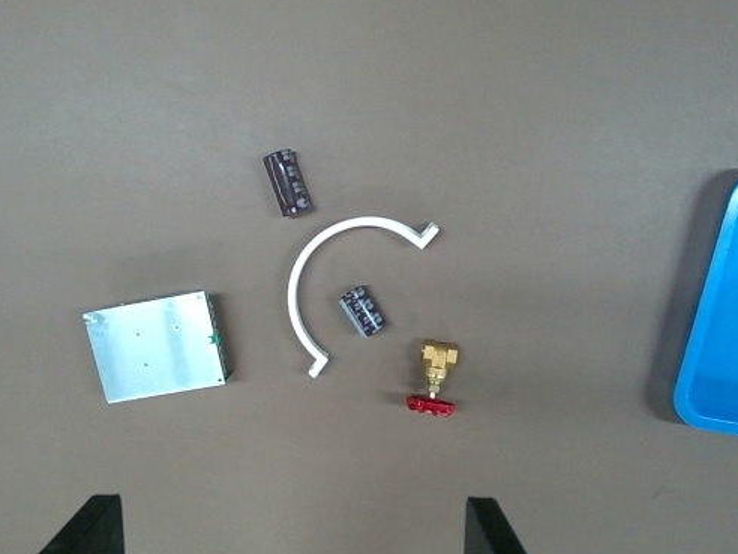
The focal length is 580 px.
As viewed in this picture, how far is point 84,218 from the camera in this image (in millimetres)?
595

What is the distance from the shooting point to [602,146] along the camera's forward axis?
0.59 metres

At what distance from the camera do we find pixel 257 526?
64.4 centimetres

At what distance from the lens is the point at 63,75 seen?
22.67 inches

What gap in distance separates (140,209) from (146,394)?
0.630 feet

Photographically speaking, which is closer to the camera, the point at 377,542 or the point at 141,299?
the point at 141,299

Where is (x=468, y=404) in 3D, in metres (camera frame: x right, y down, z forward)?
(0.107, 0.138, 0.628)

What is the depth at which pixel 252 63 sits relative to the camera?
0.58 m

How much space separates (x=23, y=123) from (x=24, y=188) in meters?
0.07

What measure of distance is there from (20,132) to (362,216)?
0.36 metres

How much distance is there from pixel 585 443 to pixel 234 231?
43.9cm

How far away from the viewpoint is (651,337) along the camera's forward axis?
62.0cm

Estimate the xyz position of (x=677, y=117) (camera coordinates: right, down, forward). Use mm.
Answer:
(299, -154, 592)

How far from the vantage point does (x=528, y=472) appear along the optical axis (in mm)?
639

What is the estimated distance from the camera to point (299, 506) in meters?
0.64

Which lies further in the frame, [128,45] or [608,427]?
[608,427]

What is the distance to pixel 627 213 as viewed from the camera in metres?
0.60

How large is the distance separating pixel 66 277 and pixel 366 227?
0.33 m

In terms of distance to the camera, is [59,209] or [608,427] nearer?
[59,209]

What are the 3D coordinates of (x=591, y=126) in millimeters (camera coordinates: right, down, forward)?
(217, -146, 592)

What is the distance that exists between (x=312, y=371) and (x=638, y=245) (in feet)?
1.17
